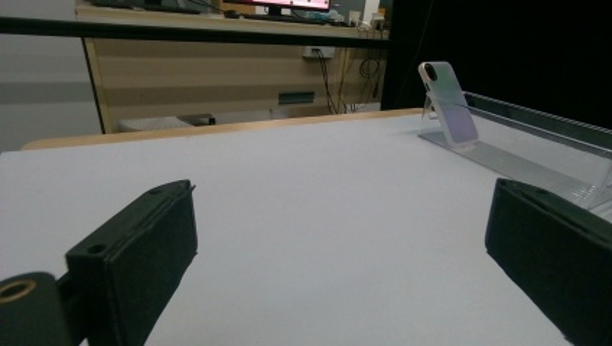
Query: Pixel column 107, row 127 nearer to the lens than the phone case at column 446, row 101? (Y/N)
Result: N
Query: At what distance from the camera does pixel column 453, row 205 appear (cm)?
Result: approximately 33.4 centimeters
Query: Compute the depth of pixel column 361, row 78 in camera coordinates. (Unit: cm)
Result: approximately 176.6 centimeters
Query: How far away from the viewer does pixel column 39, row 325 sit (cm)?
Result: approximately 4.7 centimeters
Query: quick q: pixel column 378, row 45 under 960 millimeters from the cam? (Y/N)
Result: N
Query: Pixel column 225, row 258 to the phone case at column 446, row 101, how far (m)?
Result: approximately 0.421 meters
